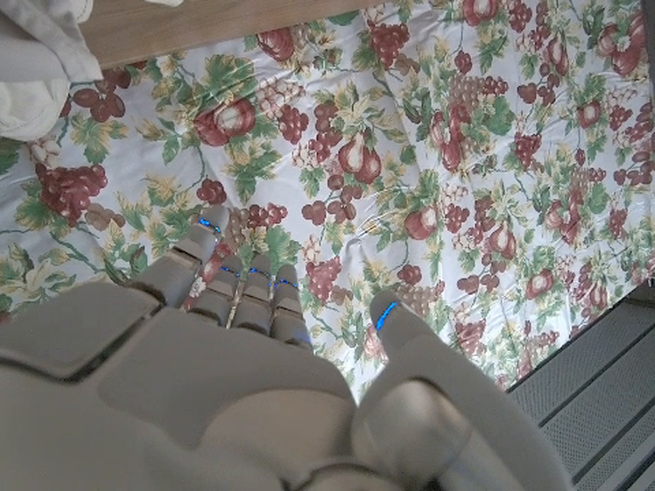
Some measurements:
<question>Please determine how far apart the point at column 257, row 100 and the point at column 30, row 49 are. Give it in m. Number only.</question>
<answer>0.377</answer>
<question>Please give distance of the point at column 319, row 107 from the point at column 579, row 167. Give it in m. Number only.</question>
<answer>0.704</answer>
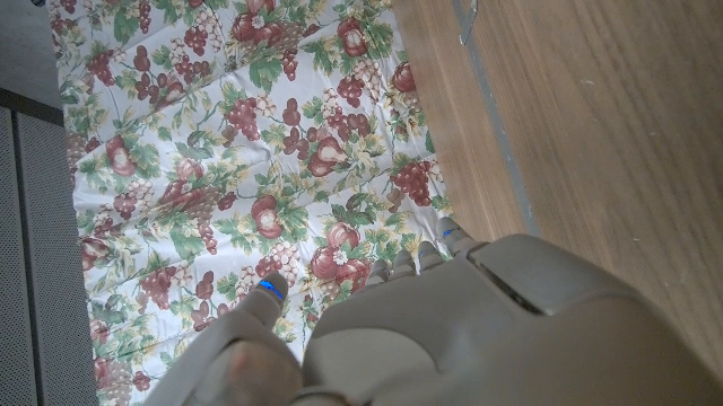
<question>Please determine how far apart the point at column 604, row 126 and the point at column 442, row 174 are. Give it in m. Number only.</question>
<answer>0.362</answer>
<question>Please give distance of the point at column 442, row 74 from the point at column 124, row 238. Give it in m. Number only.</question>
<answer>0.733</answer>
